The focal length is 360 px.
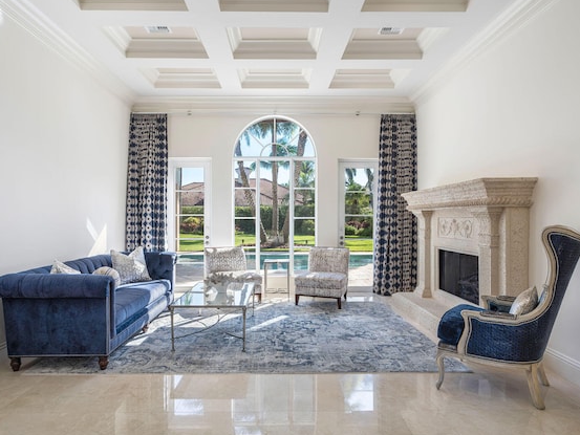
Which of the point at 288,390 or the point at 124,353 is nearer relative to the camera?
the point at 288,390

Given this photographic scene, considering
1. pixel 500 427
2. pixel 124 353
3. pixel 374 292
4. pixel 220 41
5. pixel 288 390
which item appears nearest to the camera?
pixel 500 427

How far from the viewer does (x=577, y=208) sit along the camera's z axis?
296 centimetres

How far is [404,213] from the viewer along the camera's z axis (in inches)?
241

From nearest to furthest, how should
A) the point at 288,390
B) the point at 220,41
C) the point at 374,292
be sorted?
the point at 288,390 < the point at 220,41 < the point at 374,292

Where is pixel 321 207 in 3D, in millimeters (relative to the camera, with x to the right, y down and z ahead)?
(542, -183, 6287)

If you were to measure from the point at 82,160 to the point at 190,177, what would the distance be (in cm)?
202

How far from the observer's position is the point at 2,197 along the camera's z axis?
3.15 m

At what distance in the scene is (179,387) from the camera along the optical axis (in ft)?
9.21

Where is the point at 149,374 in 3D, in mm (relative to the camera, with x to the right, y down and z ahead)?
(-1198, 1339, 3010)

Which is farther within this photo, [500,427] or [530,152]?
[530,152]

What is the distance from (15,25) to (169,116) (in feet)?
9.36

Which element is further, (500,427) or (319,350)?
(319,350)

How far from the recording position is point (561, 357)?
3098mm

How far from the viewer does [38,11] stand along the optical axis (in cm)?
344

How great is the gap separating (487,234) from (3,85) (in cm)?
484

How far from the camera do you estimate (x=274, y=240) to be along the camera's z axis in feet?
21.0

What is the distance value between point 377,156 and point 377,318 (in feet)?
9.38

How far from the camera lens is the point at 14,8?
3.26 metres

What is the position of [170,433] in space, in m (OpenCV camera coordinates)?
(-0.75, 1.35, 2.21)

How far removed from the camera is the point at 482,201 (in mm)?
3561

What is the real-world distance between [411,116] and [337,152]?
54.7 inches

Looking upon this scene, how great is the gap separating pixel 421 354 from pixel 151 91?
5344 millimetres
